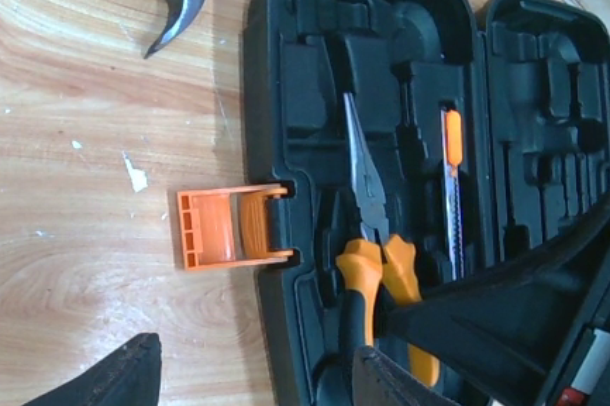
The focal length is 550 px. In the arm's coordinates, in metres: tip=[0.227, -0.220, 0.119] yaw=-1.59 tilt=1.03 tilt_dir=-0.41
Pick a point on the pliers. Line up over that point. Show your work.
Pliers: pixel (369, 264)
Spot straight below the gripper: (125, 336)
Offset right in the image ≈ 0.101 m
Offset up in the image ≈ 0.035 m
Image right, in the arm's axes = (cos(yaw), sin(yaw)) = (cos(-1.59), sin(-1.59)) = (-0.019, -1.000)
Image up, in the arm's axes = (-sin(yaw), cos(yaw)) = (1.000, -0.019)
Move = offset right * image right + offset up * image up = 0.101 * (-0.019, -1.000) + 0.035 * (1.000, -0.019) = (0.033, -0.102) m
New position = tip + move = (0.227, -0.220) + (0.033, -0.102) = (0.260, -0.322) m
Distance to move = sqrt(0.033^2 + (-0.102)^2) = 0.107 m
Already lined up (within 0.02 m)? 0.107 >= 0.02, so no
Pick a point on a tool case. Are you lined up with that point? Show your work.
Tool case: pixel (341, 20)
Spot straight below the gripper: (125, 336)
Offset right in the image ≈ 0.108 m
Offset up in the image ≈ 0.169 m
Image right, in the arm's axes = (cos(yaw), sin(yaw)) = (cos(-1.59), sin(-1.59)) = (-0.019, -1.000)
Image up, in the arm's axes = (-sin(yaw), cos(yaw)) = (1.000, -0.019)
Move = offset right * image right + offset up * image up = 0.108 * (-0.019, -1.000) + 0.169 * (1.000, -0.019) = (0.167, -0.111) m
New position = tip + move = (0.227, -0.220) + (0.167, -0.111) = (0.394, -0.331) m
Distance to move = sqrt(0.167^2 + (-0.111)^2) = 0.201 m
Lined up (within 0.02 m)? 0.201 >= 0.02, so no
